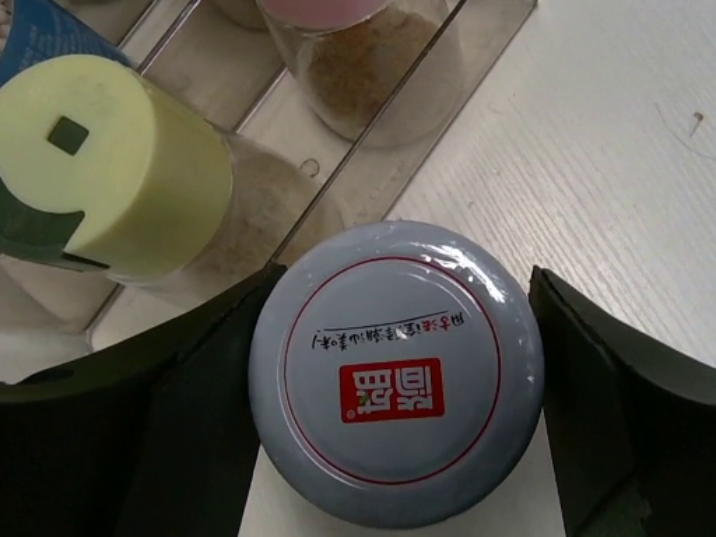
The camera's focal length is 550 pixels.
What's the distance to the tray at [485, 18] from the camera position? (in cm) About 19.8 centimetres.
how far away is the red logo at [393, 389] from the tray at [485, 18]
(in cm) It comes to 14.4 centimetres.
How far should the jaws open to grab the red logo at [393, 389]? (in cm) Somewhere near 1.0 centimetres.
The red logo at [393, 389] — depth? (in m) Roughly 0.103 metres from the viewpoint.
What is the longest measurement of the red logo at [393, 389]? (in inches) 0.8 inches, roughly.
